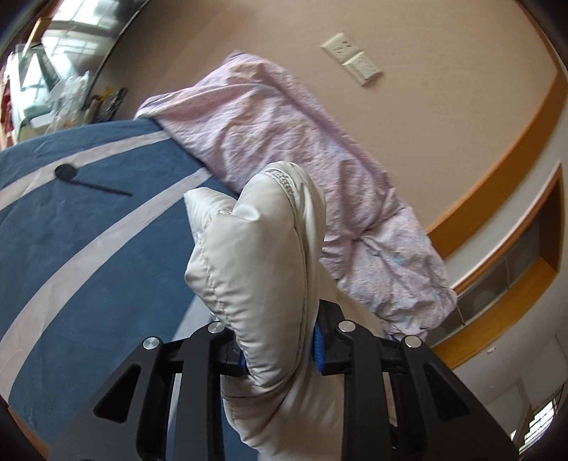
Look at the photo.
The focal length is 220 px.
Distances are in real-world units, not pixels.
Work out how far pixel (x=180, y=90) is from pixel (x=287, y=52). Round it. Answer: Roughly 32 cm.
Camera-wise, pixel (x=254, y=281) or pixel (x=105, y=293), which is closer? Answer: Pixel (x=254, y=281).
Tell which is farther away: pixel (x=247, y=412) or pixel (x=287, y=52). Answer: Pixel (x=287, y=52).
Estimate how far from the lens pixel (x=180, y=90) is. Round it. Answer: Roughly 40 cm.
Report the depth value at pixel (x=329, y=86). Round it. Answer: Roughly 51 cm.
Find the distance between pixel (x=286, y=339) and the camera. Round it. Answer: Roughly 7 cm.
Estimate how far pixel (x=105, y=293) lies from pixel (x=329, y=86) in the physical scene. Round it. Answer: Roughly 66 cm.
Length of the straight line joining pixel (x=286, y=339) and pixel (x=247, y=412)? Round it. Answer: Roughly 4 cm.
